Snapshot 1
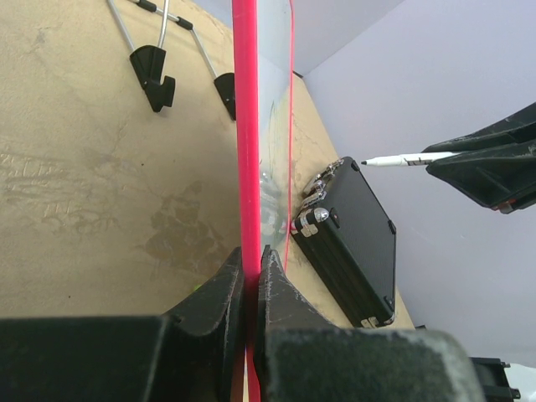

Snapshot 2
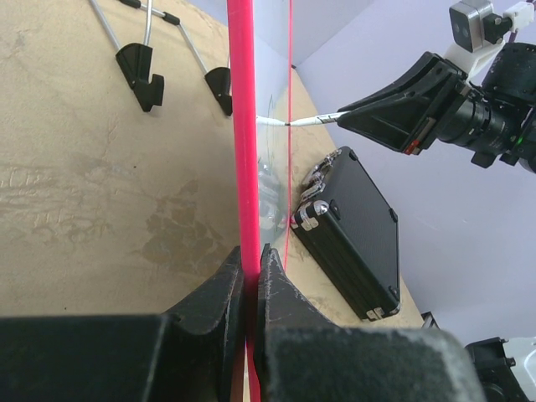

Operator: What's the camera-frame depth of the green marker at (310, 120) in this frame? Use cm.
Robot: 37.1 centimetres
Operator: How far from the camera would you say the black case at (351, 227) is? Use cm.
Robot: 48.0 centimetres
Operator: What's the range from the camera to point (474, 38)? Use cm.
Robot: 31.7 centimetres
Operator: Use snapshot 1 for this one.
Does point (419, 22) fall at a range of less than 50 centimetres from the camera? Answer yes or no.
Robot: no
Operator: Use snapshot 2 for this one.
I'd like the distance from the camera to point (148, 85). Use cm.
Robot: 33.7 centimetres
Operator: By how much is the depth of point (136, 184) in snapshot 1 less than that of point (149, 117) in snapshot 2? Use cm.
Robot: 5.5 centimetres
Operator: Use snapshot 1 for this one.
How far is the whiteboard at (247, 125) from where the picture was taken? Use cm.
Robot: 9.8 centimetres
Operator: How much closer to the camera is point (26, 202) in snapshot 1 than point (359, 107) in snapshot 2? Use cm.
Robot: 15.9 centimetres
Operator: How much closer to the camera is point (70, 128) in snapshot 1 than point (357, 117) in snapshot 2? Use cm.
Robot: 10.0 centimetres
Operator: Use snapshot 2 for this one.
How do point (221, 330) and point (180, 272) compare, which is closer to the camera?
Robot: point (221, 330)
